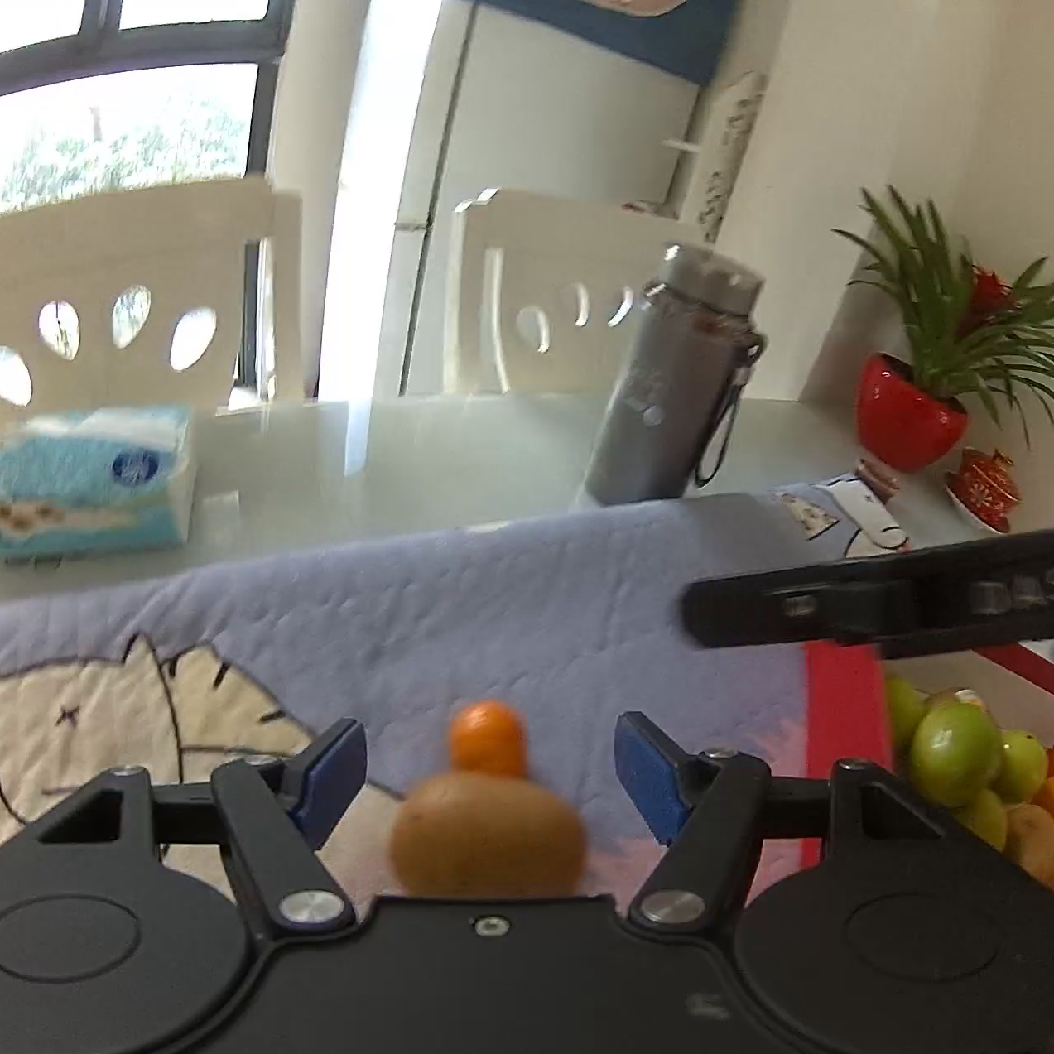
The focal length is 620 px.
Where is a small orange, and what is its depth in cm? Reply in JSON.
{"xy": [487, 737], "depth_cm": 22.3}
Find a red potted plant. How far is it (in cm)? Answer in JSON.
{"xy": [910, 407], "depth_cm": 58.5}
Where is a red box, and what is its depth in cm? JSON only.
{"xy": [840, 705], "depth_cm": 26.2}
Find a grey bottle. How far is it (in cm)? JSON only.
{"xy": [671, 388], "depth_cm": 36.8}
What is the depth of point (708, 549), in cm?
37.0
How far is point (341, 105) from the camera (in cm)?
118.9
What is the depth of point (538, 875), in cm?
17.5
